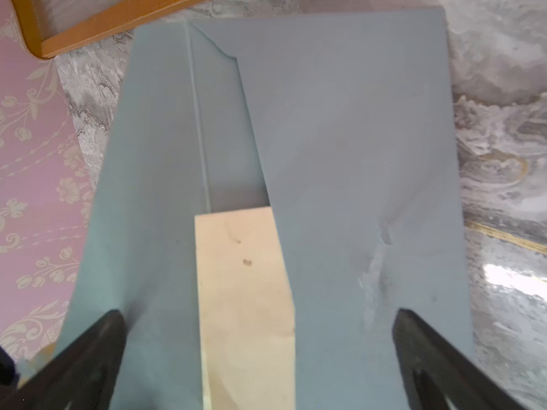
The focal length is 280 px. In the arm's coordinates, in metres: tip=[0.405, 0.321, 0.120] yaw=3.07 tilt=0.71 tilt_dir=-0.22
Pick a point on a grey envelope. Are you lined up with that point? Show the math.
Grey envelope: at (196, 147)
Where the gripper would land, going straight down: (371, 206)
Offset right in the picture ≈ -0.043 m
Offset up in the picture ≈ 0.049 m
Picture right, in the arm's axes = (cos(yaw), sin(yaw)) = (cos(3.07), sin(3.07)) = (-0.997, 0.072)
Picture up, in the arm's axes = (-sin(yaw), cos(yaw)) = (-0.072, -0.997)
Move = offset right * picture right + offset up * picture up = -0.043 * (-0.997, 0.072) + 0.049 * (-0.072, -0.997) = (0.039, -0.052) m
New position = tip + move = (0.405, 0.321) + (0.039, -0.052) = (0.444, 0.269) m
Length of the move = sqrt(0.039^2 + (-0.052)^2) = 0.065 m
Lined up (within 0.02 m)? 0.065 >= 0.02, so no
